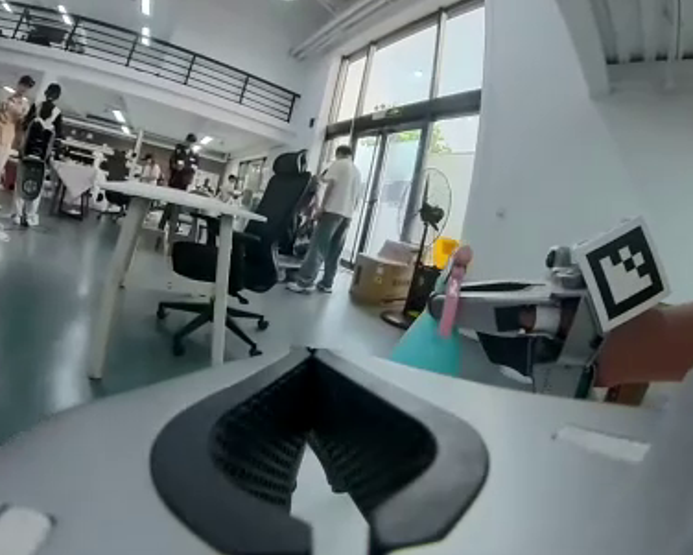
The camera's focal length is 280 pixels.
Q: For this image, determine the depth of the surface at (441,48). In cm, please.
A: 316 cm.
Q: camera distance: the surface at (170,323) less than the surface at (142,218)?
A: No.
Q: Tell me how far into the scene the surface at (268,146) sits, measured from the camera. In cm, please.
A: 605 cm.
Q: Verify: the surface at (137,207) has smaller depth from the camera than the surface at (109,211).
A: Yes.
